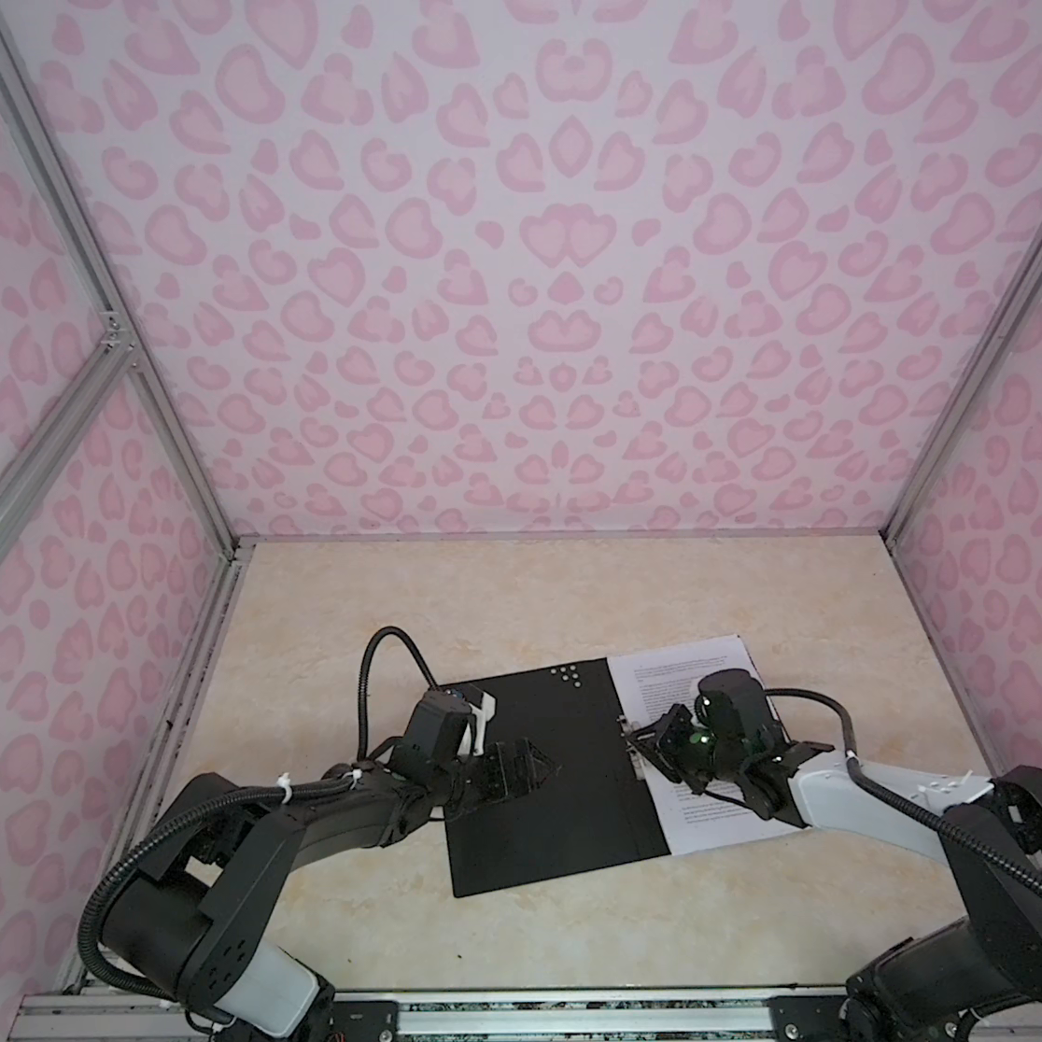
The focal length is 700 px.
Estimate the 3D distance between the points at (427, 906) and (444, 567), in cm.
55.2
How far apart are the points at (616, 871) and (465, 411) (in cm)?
69.2
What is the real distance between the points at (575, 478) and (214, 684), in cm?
65.9
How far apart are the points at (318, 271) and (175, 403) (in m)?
0.322
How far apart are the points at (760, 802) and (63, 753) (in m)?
0.809
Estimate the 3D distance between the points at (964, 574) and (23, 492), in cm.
127.9
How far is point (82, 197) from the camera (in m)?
0.840
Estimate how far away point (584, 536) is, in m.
1.254
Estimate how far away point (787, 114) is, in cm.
79.7
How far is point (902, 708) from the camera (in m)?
1.018
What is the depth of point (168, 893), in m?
0.461
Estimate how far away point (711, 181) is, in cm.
84.9
